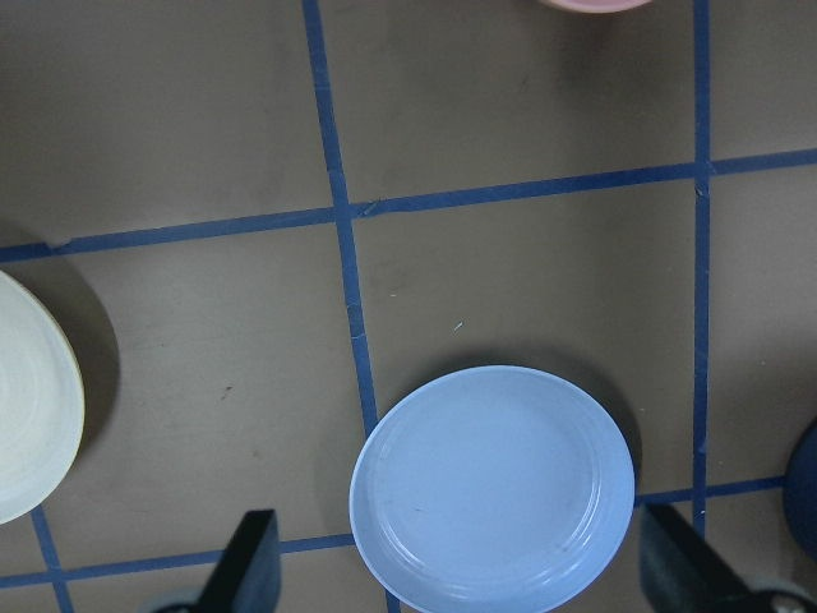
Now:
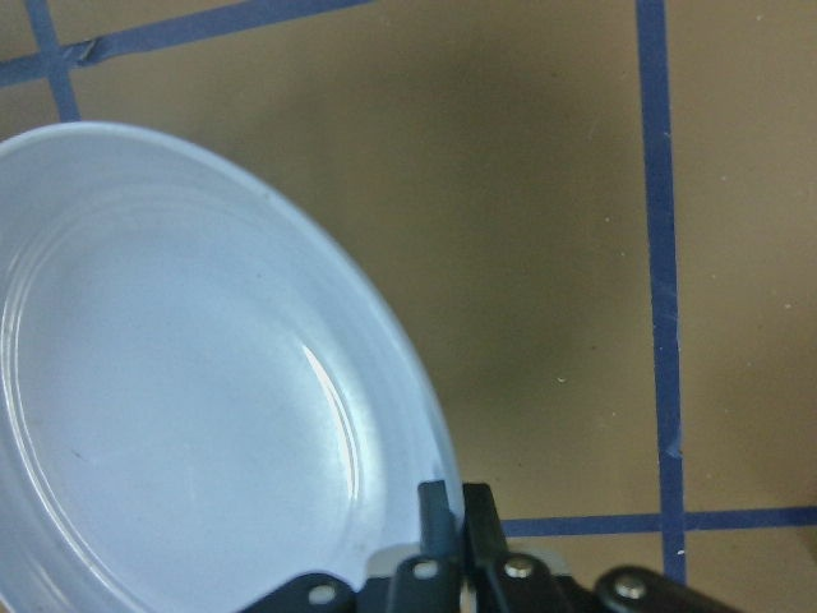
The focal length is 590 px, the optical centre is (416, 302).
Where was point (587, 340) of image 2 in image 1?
[658, 385]
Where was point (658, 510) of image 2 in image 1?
[691, 486]
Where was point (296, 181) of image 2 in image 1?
[495, 292]
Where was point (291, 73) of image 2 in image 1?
[501, 230]
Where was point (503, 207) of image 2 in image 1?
[617, 309]
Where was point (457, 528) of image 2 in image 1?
on the gripper
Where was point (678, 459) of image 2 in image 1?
[704, 453]
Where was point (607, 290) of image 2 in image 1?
[670, 356]
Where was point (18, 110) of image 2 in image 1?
[309, 241]
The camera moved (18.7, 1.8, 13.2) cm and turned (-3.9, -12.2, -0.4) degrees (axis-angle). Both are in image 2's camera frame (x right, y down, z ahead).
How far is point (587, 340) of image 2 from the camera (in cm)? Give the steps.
Same point in image 1: (658, 385)
Lens distortion: small
Without the rotation = (658, 385) rotated by (3.9, 12.2, 0.4) degrees = (818, 354)
Parallax in x = 818 − 587 = 231 px
Pixels from centre = 818 − 416 = 402 px
Depth = (focal length × move right − pixels from centre × move ahead) / parallax = (590 × 18.7 − 402 × 13.2) / 231 = (11033 − 5306.4) / 231 = 5726.6 / 231 = 24.8 cm
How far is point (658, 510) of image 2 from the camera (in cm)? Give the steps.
Same point in image 1: (691, 486)
Lens distortion: small
Without the rotation = (691, 486) rotated by (3.9, 12.2, 0.4) degrees = (854, 467)
Parallax in x = 854 − 658 = 196 px
Pixels from centre = 854 − 416 = 438 px
Depth = (focal length × move right − pixels from centre × move ahead) / parallax = (590 × 18.7 − 438 × 13.2) / 196 = (11033 − 5781.6) / 196 = 5251.4 / 196 = 26.8 cm
